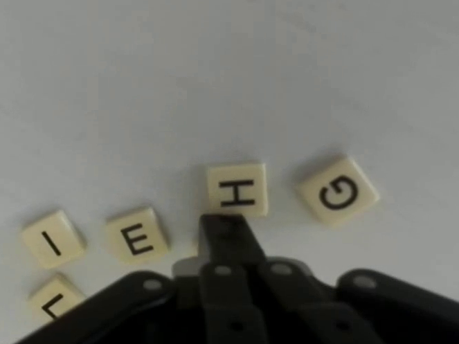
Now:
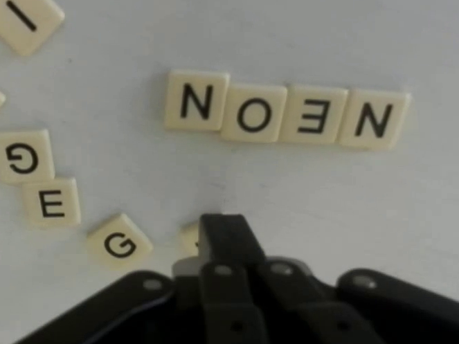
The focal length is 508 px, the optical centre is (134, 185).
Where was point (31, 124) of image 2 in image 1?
hidden
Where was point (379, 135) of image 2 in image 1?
out of view
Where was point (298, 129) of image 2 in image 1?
out of view
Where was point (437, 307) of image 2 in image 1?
on the gripper
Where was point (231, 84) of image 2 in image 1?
hidden
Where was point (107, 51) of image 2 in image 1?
hidden
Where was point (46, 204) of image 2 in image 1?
out of view
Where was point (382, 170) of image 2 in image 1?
out of view
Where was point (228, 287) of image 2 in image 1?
on the gripper
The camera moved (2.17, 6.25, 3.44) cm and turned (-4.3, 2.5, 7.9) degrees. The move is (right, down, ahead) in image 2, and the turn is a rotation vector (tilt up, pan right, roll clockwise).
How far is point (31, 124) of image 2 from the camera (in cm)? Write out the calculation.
In image 1: hidden, so can't triangulate
Estimated depth ≈ 17.0 cm
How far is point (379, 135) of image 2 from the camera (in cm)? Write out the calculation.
In image 1: out of view, so can't triangulate
Estimated depth ≈ 16.4 cm
